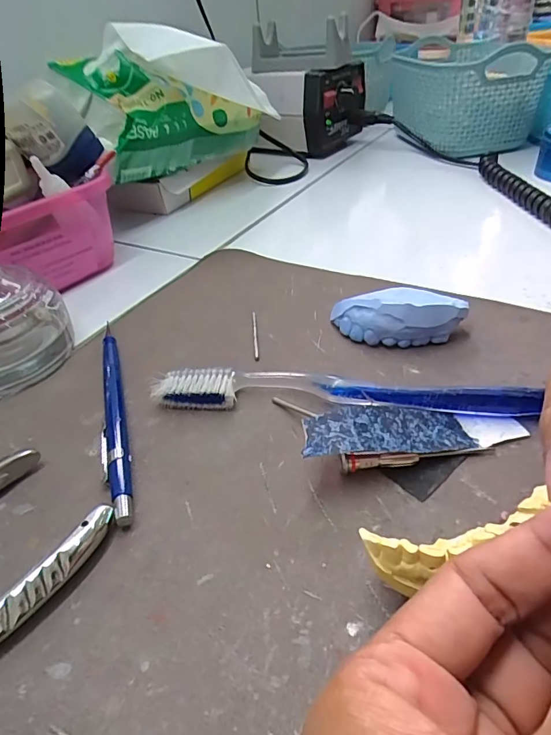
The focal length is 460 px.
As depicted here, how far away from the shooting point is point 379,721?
8.2 cm

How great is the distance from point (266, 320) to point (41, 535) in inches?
6.09

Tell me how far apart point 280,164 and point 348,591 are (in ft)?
1.603

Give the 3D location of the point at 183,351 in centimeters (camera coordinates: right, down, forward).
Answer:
(-5.0, -0.9, 24.9)

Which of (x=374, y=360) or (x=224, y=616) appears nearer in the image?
(x=224, y=616)

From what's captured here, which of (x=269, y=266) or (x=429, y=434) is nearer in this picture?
(x=429, y=434)

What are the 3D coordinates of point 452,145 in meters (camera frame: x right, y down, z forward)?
(0.178, -0.223, 0.459)

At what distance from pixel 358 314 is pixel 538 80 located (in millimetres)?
370

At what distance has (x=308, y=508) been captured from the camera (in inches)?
6.60

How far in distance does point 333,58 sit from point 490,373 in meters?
0.410

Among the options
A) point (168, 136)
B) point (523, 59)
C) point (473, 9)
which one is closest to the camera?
point (168, 136)

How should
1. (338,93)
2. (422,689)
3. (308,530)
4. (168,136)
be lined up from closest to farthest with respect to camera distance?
(422,689), (308,530), (168,136), (338,93)

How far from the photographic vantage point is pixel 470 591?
10.4 cm

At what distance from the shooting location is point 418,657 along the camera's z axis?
9.6 centimetres

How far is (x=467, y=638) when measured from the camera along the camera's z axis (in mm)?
99

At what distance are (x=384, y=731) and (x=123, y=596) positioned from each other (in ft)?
0.321

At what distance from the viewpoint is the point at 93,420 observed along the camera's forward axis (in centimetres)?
21.2

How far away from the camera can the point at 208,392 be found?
205 mm

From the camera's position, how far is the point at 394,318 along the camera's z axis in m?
0.226

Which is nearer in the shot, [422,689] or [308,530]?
[422,689]

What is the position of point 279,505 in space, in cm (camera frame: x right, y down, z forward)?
(0.2, 5.1, 16.9)

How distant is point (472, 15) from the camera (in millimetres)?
598

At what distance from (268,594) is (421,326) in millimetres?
144
